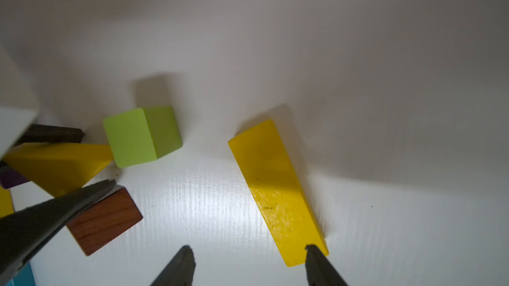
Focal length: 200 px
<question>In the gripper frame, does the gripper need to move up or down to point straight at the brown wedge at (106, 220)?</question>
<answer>down</answer>
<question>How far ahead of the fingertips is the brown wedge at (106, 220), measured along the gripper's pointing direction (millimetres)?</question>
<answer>roughly 48 mm</answer>
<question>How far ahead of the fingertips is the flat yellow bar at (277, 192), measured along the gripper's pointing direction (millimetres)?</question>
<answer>roughly 36 mm</answer>
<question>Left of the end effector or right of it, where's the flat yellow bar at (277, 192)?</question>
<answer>right</answer>
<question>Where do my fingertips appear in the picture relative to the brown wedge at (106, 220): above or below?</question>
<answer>below</answer>
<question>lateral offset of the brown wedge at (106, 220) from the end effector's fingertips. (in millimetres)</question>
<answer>left by 108 mm</answer>
